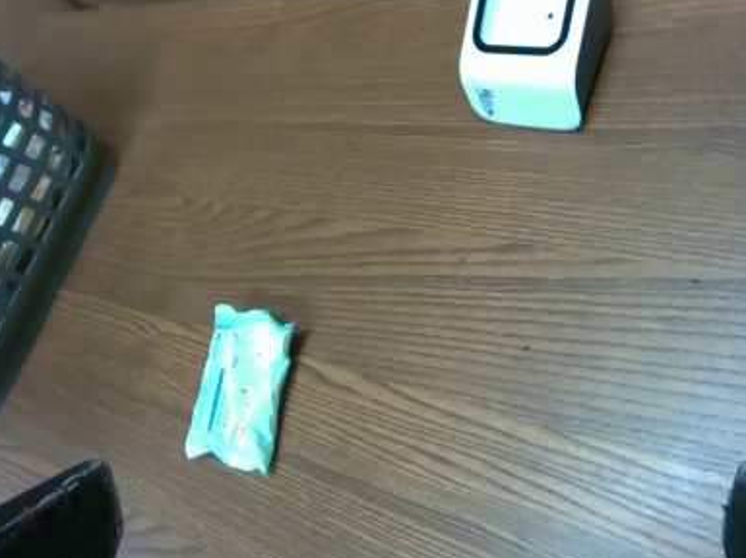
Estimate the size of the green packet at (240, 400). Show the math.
True size ≈ 12.3 cm
Endpoints: (226, 464), (260, 311)
Size in pixels = √((260 − 226)² + (464 − 311)²) = 157 px
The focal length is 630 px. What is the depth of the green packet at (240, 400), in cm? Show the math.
Distance = focal length × true size ÷ size in pixels = 630 × 12.3 ÷ 157 = 49.4 cm
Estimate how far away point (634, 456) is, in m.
0.375
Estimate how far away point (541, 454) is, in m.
0.400
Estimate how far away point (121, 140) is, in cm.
72.7
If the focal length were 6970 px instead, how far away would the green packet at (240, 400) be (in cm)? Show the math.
Distance = focal length × true size ÷ size in pixels = 6970 × 12.3 ÷ 157 = 546.1 cm
